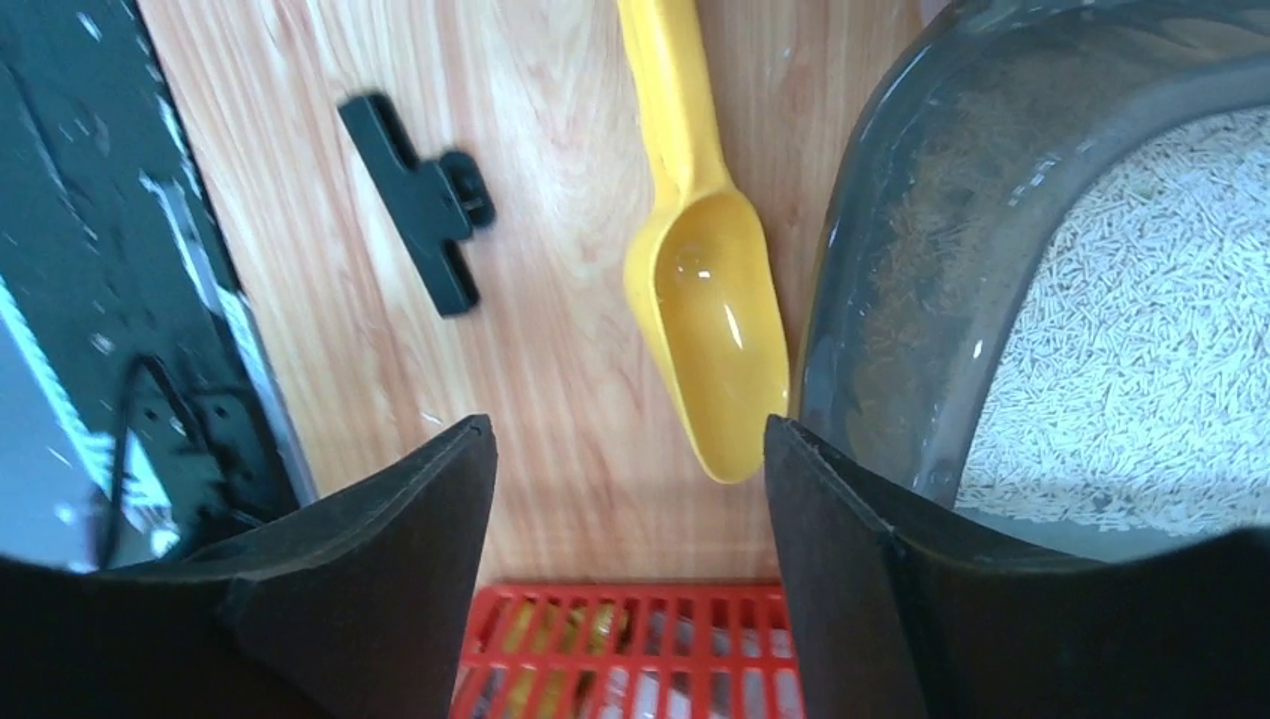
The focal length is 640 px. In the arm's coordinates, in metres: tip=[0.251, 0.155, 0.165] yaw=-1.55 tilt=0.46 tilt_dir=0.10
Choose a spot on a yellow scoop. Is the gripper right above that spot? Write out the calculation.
Yellow scoop: pixel (698, 273)
Where the gripper would land: (626, 288)
Gap right in the image ≈ 0.029 m
Gap up in the image ≈ 0.000 m
Image right, in the arm's axes = (cos(yaw), sin(yaw)) = (cos(-1.55), sin(-1.55)) = (0.021, -1.000)
Image up, in the arm's axes = (-sin(yaw), cos(yaw)) = (1.000, 0.021)
Move = gap right · image right + gap up · image up = 0.029 · (0.021, -1.000) + 0.000 · (1.000, 0.021) = (0.001, -0.029) m
Goal = tip + move = (0.251, 0.155) + (0.001, -0.029) = (0.252, 0.126) m
Length of the move = √(0.001² + (-0.029)²) = 0.029 m
Lined up (within 0.02 m)? 0.029 ≥ 0.02, so no
